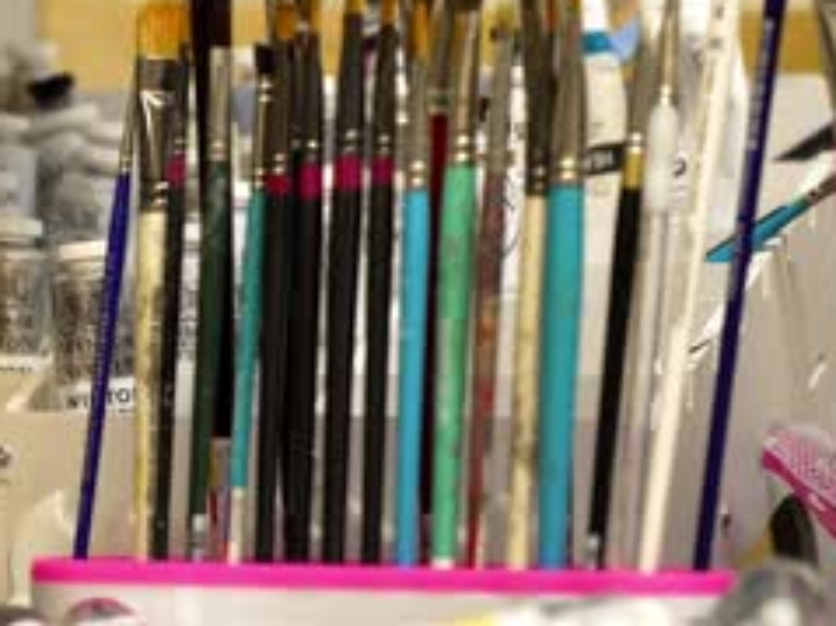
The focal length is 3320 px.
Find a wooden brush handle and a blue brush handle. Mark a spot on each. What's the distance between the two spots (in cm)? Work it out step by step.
Wooden brush handle: pixel (376, 354), depth ≈ 69.3 cm
Blue brush handle: pixel (750, 159), depth ≈ 70.5 cm
Offset across the image ≈ 9.0 cm
Depth offset = 70.5 - 69.3 = 1.2 cm
Distance = √(offset across the image² + depth offset²) = √(9.0² + 1.2²) = 9.1 cm
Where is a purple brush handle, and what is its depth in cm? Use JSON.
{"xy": [103, 358], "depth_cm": 73.9}
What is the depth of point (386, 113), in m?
0.701
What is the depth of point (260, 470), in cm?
69.9
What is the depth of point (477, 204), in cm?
69.4
